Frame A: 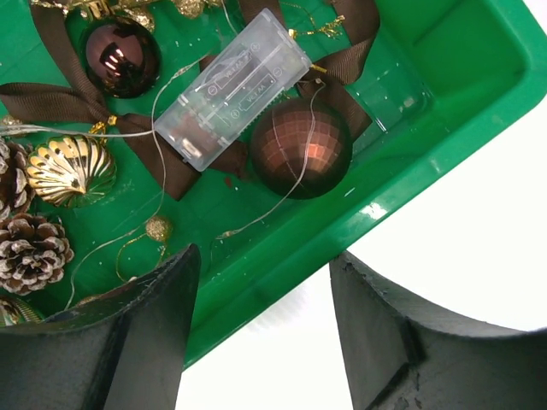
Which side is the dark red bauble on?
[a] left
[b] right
[a]
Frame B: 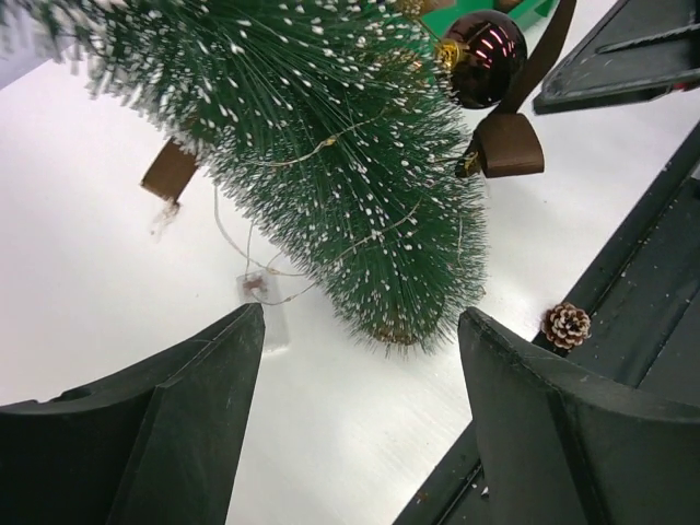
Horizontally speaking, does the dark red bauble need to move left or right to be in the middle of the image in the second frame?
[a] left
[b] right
[a]
